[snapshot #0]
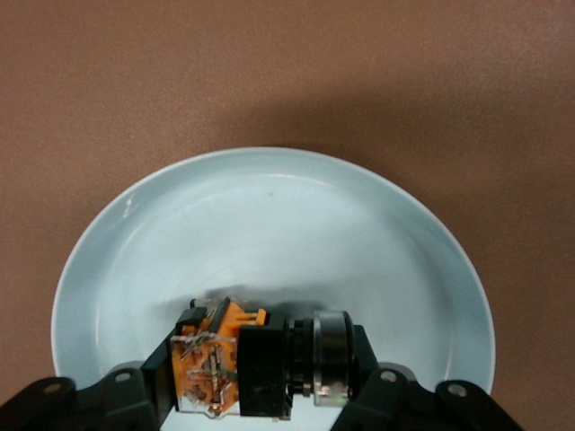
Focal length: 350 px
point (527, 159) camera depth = 14.0 cm.
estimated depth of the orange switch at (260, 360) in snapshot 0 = 11.9 cm.
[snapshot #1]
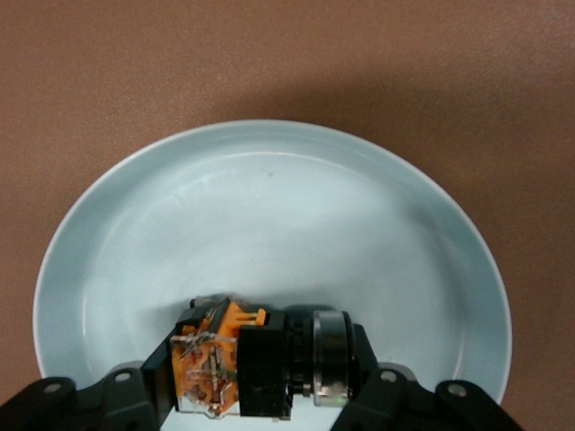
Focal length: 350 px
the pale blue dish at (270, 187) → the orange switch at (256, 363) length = 6.3 cm.
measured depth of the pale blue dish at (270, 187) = 13.4 cm.
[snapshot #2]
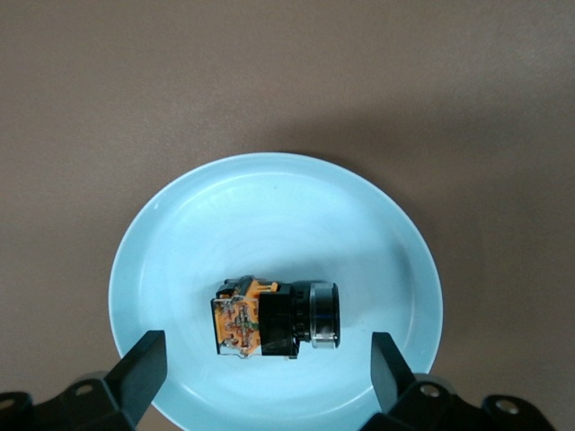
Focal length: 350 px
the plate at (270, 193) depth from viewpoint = 19.2 cm.
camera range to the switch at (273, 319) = 17.8 cm.
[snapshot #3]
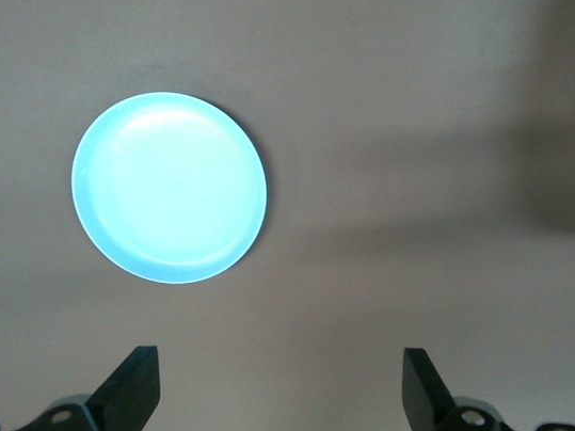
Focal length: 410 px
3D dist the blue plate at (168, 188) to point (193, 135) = 5.9 cm.
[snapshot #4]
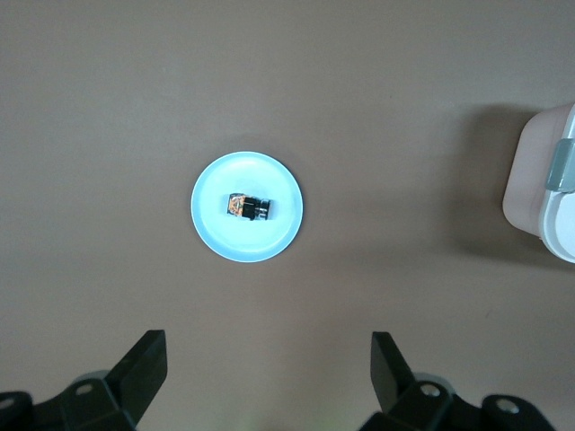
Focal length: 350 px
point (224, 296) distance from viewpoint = 62.6 cm.
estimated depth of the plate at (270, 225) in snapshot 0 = 14.8 cm.
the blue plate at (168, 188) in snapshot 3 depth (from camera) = 41.3 cm.
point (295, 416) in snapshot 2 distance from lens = 22.2 cm.
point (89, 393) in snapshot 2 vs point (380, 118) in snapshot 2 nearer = Point (89, 393) in snapshot 2.
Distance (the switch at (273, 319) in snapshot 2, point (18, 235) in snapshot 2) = 16.8 cm.
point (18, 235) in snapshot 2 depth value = 21.3 cm.
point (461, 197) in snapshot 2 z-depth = 19.2 cm.
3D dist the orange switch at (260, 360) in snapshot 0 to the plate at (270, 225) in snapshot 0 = 5.4 cm.
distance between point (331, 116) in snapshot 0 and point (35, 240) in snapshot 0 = 14.6 cm.
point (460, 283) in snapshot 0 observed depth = 13.7 cm.
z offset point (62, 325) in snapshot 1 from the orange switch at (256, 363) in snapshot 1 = 2.5 cm.
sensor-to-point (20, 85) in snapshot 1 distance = 13.4 cm.
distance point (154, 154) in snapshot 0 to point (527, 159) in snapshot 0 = 15.5 cm.
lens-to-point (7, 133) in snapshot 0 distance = 15.0 cm.
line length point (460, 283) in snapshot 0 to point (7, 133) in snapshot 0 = 20.1 cm.
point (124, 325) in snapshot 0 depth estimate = 16.2 cm.
